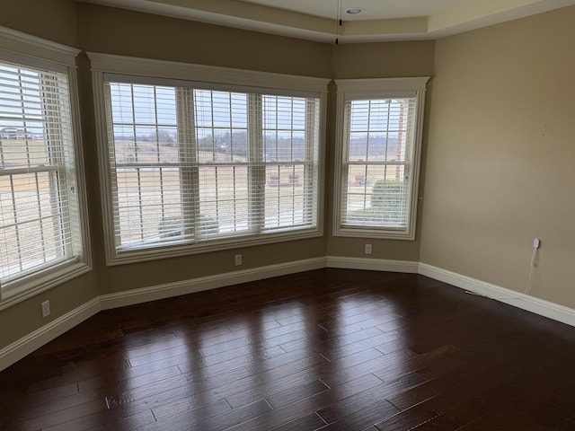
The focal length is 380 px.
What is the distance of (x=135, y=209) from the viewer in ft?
11.4

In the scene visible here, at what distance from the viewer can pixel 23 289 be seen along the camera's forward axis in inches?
105

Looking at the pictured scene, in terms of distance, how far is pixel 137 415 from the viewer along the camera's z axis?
211cm

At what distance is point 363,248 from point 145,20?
3.28m

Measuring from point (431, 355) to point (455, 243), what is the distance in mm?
1733

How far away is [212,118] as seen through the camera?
370 centimetres

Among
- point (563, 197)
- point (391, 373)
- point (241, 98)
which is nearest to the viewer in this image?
point (391, 373)

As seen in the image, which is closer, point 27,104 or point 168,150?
point 27,104

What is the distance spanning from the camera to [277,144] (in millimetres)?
4141

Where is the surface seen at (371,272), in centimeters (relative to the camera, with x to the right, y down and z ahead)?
(101, 68, 453)

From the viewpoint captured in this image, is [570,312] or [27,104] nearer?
[27,104]

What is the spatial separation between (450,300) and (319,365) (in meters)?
1.80

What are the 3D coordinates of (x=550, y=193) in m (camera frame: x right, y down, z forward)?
(2.28, -0.19, 3.28)

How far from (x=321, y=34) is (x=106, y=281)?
10.5ft

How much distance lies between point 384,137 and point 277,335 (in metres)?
2.55

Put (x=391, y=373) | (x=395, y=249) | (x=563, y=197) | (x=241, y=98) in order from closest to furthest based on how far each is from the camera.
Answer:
(x=391, y=373) < (x=563, y=197) < (x=241, y=98) < (x=395, y=249)

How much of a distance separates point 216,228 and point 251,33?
1.99 meters

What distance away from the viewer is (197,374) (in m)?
2.49

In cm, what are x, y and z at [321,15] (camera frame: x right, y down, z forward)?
(33, -198, 373)

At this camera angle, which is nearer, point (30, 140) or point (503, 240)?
point (30, 140)

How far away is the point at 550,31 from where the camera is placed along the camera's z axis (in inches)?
125

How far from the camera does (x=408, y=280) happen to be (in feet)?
14.1

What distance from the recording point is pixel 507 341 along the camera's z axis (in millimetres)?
2951
